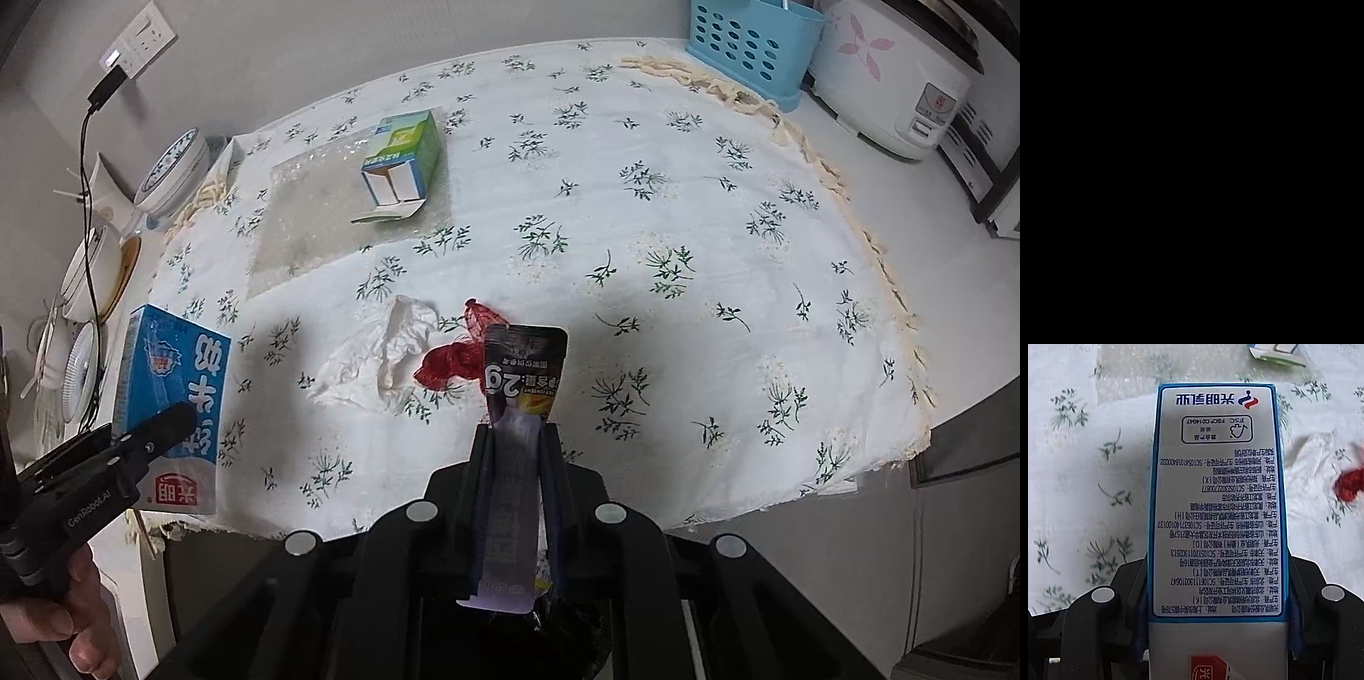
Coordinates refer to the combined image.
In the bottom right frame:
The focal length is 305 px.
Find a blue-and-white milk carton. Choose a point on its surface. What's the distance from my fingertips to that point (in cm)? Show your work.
Where the fingertips would meet: at (1215, 546), depth ≈ 13.1 cm
Blue-and-white milk carton: at (1217, 498), depth ≈ 9.1 cm
Ahead = object depth − fingertip depth = 9.1 − 13.1 = -4.0 cm
Right of the fingertips ≈ 0.1 cm
Down from the fingertips ≈ -2.5 cm
Straight-line distance = √(ahead² + right² + down²) = √((-4.0)² + 0.1² + (-2.5)²) = 4.7 cm
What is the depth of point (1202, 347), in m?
0.30
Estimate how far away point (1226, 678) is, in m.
0.07
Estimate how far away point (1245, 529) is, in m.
0.09
